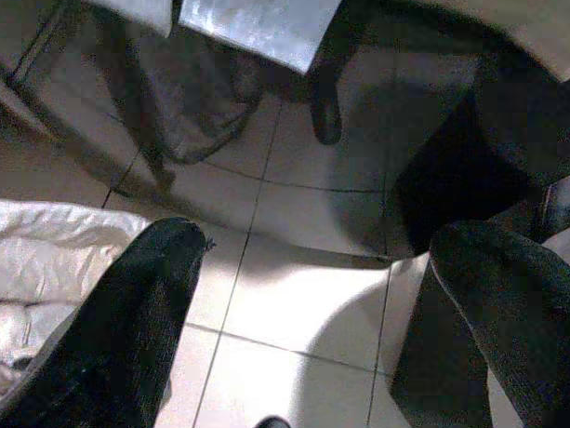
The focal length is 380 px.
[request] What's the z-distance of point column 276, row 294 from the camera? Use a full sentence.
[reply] The z-distance from the camera to point column 276, row 294 is 66.9cm.
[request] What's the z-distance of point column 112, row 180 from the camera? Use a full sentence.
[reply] The z-distance from the camera to point column 112, row 180 is 66.7cm.
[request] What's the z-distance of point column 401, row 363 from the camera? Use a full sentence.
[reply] The z-distance from the camera to point column 401, row 363 is 63.2cm.
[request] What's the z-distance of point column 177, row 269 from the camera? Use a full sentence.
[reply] The z-distance from the camera to point column 177, row 269 is 8.3cm.
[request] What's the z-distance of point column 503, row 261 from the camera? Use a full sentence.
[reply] The z-distance from the camera to point column 503, row 261 is 7.5cm.
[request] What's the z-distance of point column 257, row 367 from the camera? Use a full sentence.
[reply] The z-distance from the camera to point column 257, row 367 is 62.6cm.
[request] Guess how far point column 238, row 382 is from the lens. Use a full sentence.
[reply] The range from the camera to point column 238, row 382 is 61.8cm.
